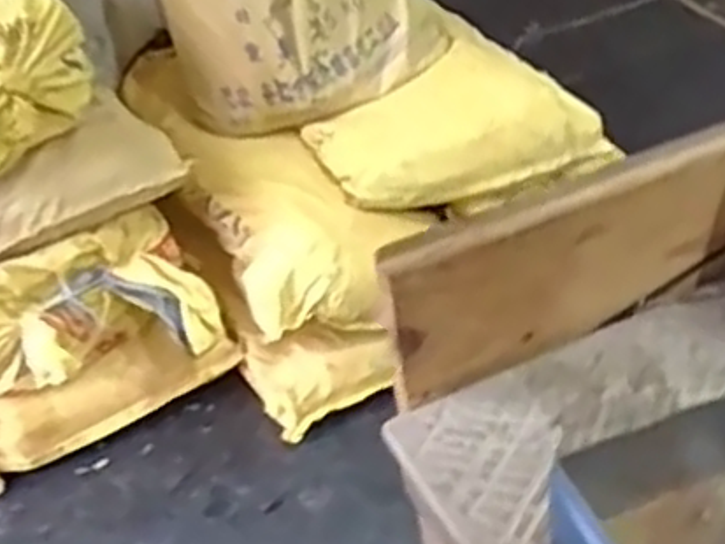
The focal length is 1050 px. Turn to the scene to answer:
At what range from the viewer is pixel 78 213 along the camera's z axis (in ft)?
5.574

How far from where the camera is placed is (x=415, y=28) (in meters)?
1.968

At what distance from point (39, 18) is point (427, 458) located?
4.006 ft

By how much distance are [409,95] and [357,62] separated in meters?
0.108

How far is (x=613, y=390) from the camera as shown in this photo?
564 millimetres

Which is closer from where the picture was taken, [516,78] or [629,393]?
[629,393]

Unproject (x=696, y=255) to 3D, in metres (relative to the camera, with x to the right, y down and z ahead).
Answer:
(0.199, -0.011, 0.612)

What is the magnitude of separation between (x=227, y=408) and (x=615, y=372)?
4.608ft

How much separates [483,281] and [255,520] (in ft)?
3.999

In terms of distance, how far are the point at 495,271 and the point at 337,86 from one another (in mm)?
1360

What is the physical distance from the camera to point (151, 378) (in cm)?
182.8

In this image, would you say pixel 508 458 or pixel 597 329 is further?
pixel 597 329

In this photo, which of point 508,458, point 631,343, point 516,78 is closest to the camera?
point 508,458

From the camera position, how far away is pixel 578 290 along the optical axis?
1.917 feet

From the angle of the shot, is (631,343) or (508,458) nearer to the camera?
(508,458)

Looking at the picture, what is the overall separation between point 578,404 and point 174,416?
4.624ft

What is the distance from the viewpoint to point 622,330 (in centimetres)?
59.9

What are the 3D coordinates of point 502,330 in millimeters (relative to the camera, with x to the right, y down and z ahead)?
(78, 33, 578)

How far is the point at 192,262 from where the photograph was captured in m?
2.010

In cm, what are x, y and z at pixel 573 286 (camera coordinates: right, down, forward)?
(11.8, 0.8, 58.1)

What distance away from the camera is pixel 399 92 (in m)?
1.853

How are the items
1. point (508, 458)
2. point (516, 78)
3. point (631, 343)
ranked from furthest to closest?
point (516, 78) → point (631, 343) → point (508, 458)

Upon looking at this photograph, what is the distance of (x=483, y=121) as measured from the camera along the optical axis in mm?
1795
